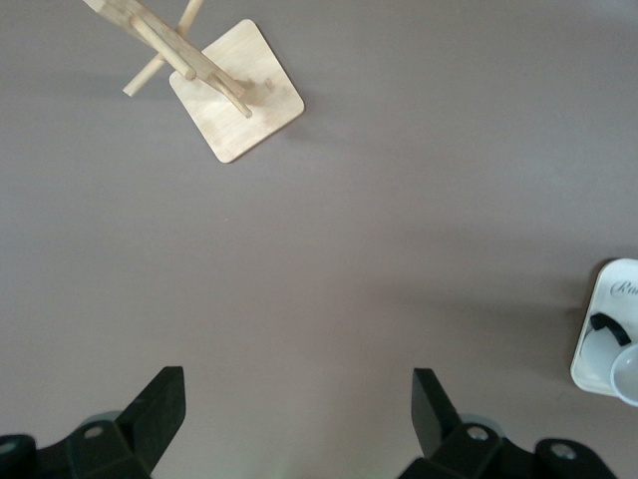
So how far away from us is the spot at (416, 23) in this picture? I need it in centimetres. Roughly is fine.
The depth is 57 centimetres.
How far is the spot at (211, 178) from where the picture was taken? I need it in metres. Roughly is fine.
0.63 metres or so.
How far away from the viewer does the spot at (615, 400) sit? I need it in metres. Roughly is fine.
The camera is 0.63 metres from the spot at (615, 400).
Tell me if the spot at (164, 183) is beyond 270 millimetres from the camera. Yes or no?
yes
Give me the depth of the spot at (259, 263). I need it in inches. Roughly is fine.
I'd say 25 inches.
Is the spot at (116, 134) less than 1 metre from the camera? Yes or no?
yes
